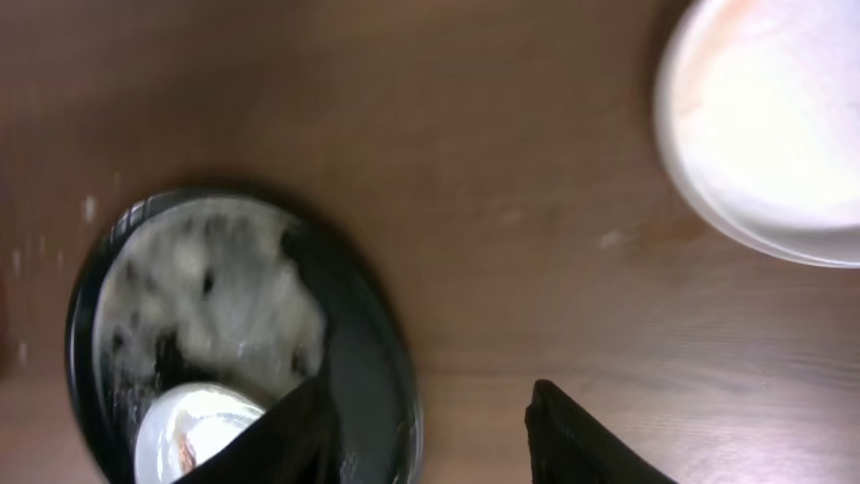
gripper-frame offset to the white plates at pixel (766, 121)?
right: 0.201 meters, up: 0.029 meters and forward: 0.192 meters

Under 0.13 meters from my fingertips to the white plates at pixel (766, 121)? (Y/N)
N

